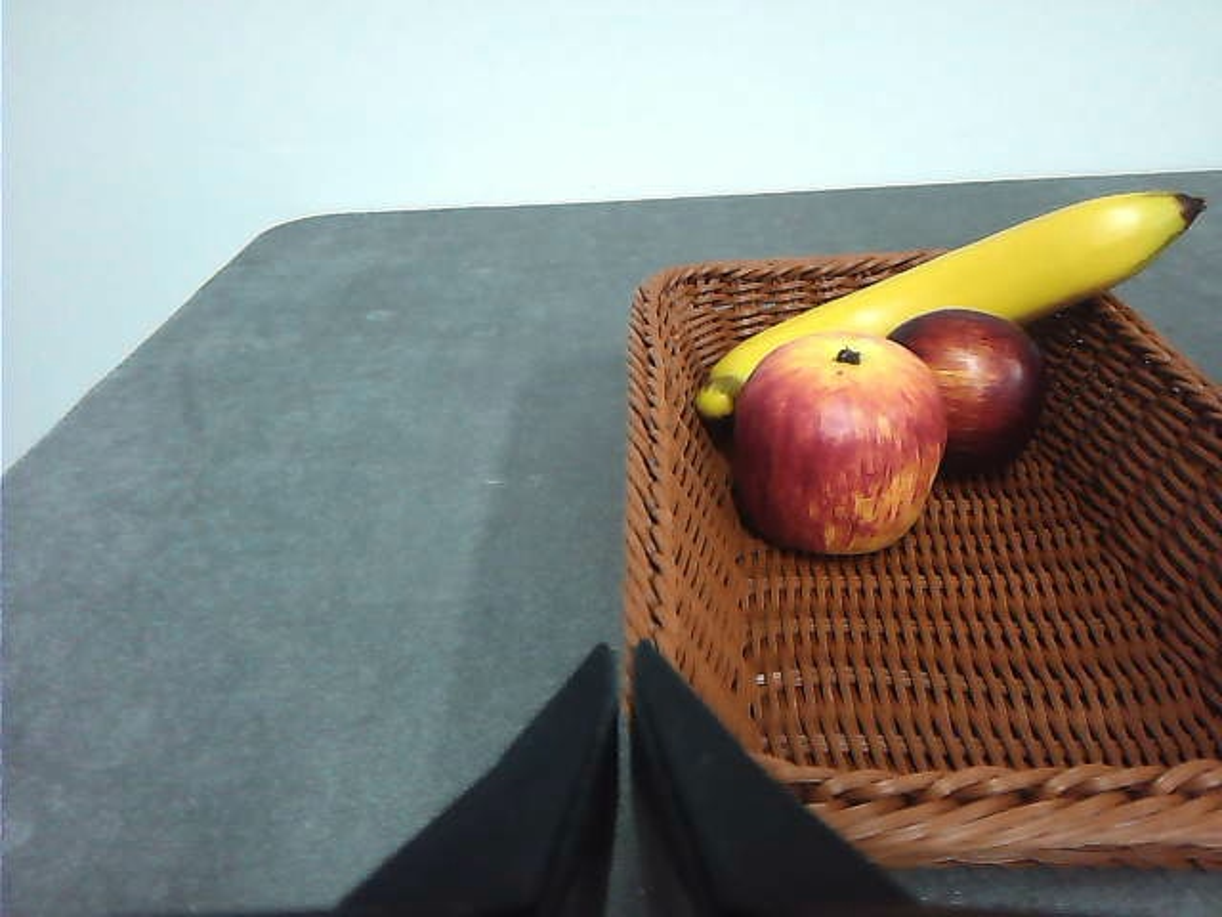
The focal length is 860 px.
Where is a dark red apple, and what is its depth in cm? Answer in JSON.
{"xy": [837, 415], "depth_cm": 26.9}
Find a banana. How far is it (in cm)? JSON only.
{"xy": [1024, 272], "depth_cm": 34.0}
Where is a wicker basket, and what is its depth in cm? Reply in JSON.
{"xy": [990, 688], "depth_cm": 25.6}
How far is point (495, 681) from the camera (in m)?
0.274
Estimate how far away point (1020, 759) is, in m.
0.236
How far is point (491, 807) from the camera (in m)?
0.080
